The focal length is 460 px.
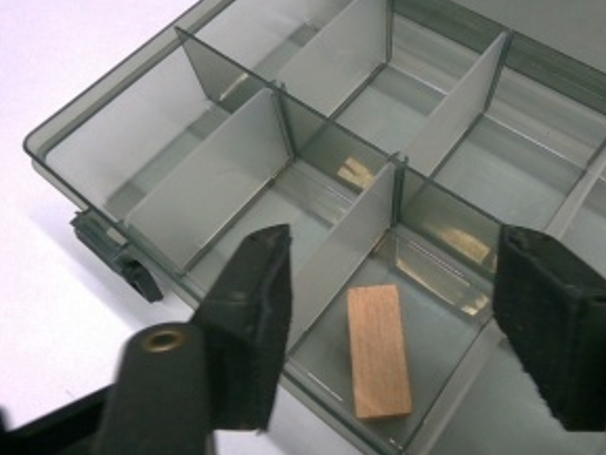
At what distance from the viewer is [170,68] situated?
173mm

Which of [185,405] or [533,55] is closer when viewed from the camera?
[185,405]

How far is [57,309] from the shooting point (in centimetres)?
16.9

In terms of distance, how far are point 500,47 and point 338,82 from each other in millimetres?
62

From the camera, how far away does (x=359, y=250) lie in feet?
0.482

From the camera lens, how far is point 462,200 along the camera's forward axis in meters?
0.120

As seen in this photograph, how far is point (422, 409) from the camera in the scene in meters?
0.136

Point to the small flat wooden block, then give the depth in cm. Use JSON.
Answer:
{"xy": [380, 351], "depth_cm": 12.3}

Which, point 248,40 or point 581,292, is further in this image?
point 248,40

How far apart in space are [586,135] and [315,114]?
107 mm

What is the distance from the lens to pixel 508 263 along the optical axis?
85 millimetres

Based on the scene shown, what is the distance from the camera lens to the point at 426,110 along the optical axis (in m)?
0.185

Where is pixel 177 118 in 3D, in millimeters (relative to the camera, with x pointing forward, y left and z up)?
(190, 50, 44)

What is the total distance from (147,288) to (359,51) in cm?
11.6

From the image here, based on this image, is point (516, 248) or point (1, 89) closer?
point (516, 248)

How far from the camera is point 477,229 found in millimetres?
126

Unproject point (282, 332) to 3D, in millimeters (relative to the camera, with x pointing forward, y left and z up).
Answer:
(84, 4, -19)

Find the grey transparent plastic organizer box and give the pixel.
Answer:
[101, 112]

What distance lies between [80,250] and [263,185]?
0.072 metres
